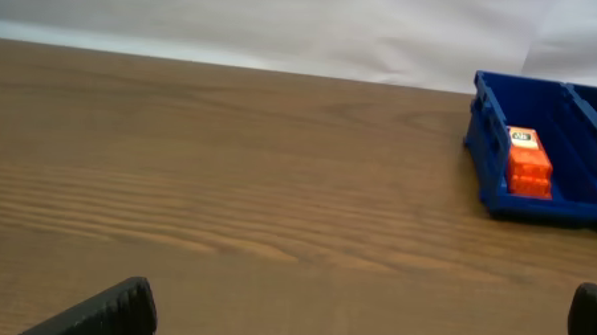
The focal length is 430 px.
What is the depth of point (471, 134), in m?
0.473
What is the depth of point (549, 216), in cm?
38.0
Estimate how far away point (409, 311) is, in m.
0.295
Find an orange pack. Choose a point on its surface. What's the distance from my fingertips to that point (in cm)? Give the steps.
Where the fingertips would meet: at (354, 308), depth ≈ 9.6 cm
Orange pack: at (528, 163), depth ≈ 39.4 cm
Ahead = object depth - fingertip depth = 39.4 - 9.6 = 29.8 cm
Right of the fingertips ≈ 16.1 cm
Down from the fingertips ≈ -2.3 cm
Straight-line distance = sqrt(ahead^2 + right^2 + down^2) = sqrt(29.8^2 + 16.1^2 + (-2.3)^2) = 33.9 cm
